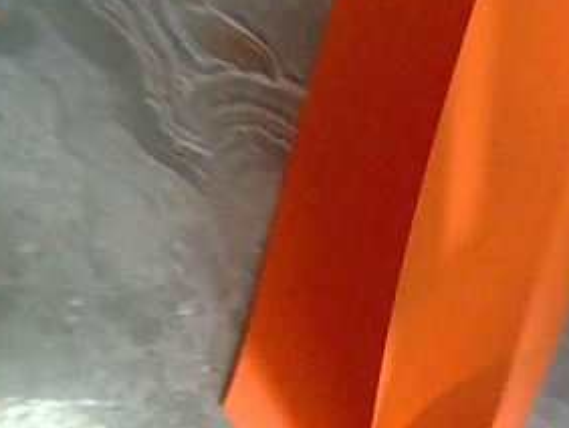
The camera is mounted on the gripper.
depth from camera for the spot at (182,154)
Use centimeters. It's 11.0 cm away.
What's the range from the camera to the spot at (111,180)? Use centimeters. That's 10.5 cm.
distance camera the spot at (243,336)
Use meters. The camera is 0.128 m from the spot at (243,336).
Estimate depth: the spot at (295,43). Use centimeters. Its depth is about 11.6 cm.
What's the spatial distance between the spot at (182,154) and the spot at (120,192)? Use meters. 0.010 m or so.
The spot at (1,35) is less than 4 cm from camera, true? no
